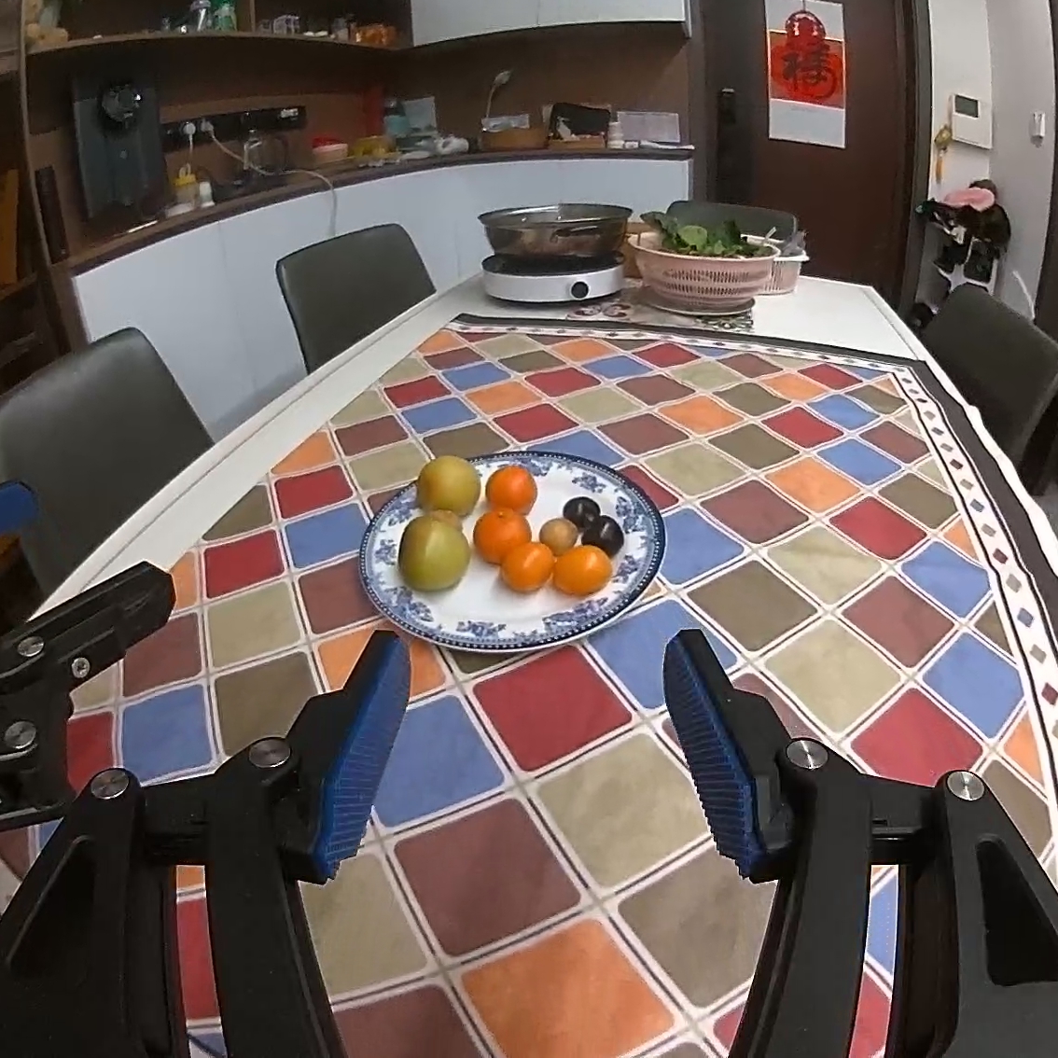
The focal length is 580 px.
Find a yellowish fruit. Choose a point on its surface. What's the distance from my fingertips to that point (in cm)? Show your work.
Where the fingertips would meet: at (541, 646), depth ~ 12.9 cm
Yellowish fruit: at (447, 482), depth ~ 42.5 cm
Ahead = object depth - fingertip depth = 42.5 - 12.9 = 29.6 cm
Right of the fingertips ~ -6.7 cm
Down from the fingertips ~ -4.0 cm
Total distance = sqrt(ahead**2 + right**2 + down**2) = sqrt(29.6**2 + (-6.7)**2 + (-4.0)**2) = 30.6 cm
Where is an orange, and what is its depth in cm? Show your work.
Position in the image: (499, 534)
Edges: (477, 550), (522, 516)
Size in the image = sqrt((522 - 477)**2 + (550 - 516)**2) = 56 px
Real size ~ 3.9 cm
Depth = focal length * real size / size in the image = 580 * 3.9 / 56 = 40.4 cm
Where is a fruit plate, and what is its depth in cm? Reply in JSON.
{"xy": [479, 613], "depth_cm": 35.8}
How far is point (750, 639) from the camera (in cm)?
33.1
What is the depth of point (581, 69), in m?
1.818
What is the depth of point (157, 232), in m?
0.878
